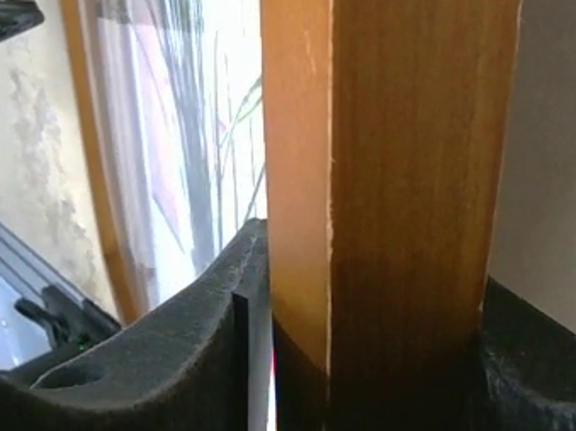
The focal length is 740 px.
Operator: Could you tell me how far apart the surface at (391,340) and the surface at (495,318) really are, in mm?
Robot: 14 millimeters
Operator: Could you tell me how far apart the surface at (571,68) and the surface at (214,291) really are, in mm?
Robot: 117 millimeters
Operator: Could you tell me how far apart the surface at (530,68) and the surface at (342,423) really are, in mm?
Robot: 126 millimeters
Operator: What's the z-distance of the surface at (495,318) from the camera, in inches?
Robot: 3.6 inches
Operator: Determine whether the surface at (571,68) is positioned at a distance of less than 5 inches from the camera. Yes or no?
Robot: no
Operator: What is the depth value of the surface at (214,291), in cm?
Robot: 10.5 centimeters
